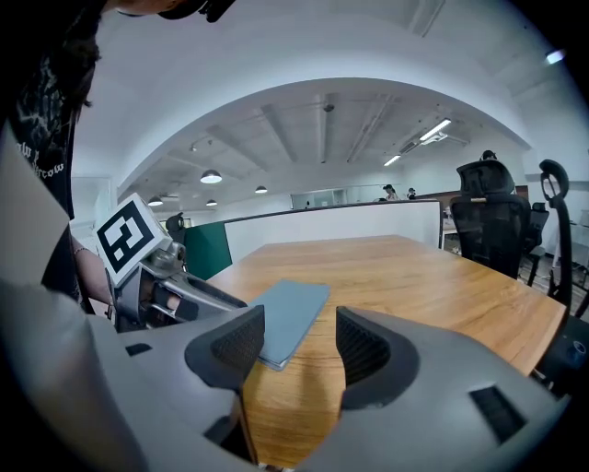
Which is the far one, the surface at (236, 203) or the surface at (300, 127)?
The surface at (236, 203)
Distance from the surface at (419, 278) to the surface at (324, 109) in m?
3.07 meters
What's the depth to the surface at (387, 171) in m?
5.11 meters
Say the depth of the surface at (324, 109). Report lengths in m.
2.04 meters
How far back from the lens is the surface at (295, 232) in m?
1.03 meters
For this image, determine the depth of the surface at (329, 161). Report lengths in m.
5.55 meters
how far the surface at (236, 203) from the surface at (329, 161)
Report lengths in m.
4.56 meters
What is the true 3D distance from the surface at (387, 171) to the surface at (300, 127) in m?
4.18 meters
